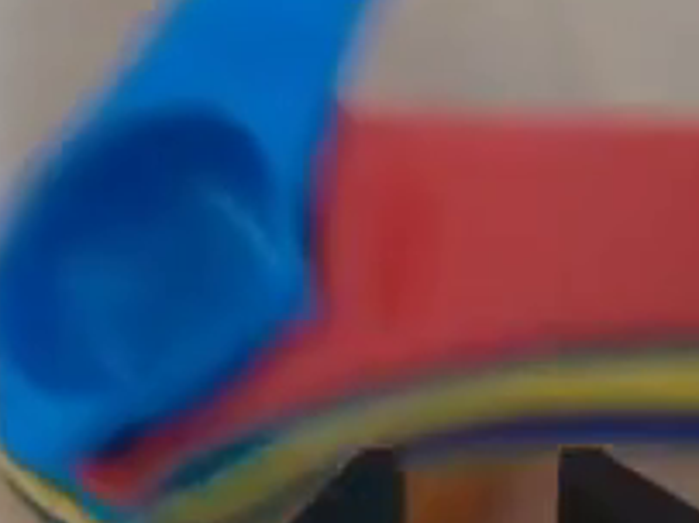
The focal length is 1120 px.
[request] Is the red cup handle @ column 618, row 232 at a shallower depth than point column 36, row 225? Write 1 for yes and 0 for no.
[reply] 1
[request] Point column 342, row 297 — depth? No need to be exact. Say it as you would aloud.
[reply] Fifteen centimetres
[request] how far between point column 342, row 297 and the red cup handle @ column 618, row 232
No need to be exact. Say it as you would aloud.
[reply] Four centimetres
[request] Depth estimate for point column 280, row 156, please. No need to be exact. Say it as you would aloud.
[reply] Sixteen centimetres
[request] what is distance of point column 56, row 507 to the camera
No need to be exact. Say it as you would aloud.
[reply] Sixteen centimetres
[request] What is the distance between point column 280, row 156 and point column 56, row 507, measured point to point? No need to be exact. Say it as you would aloud.
[reply] Six centimetres
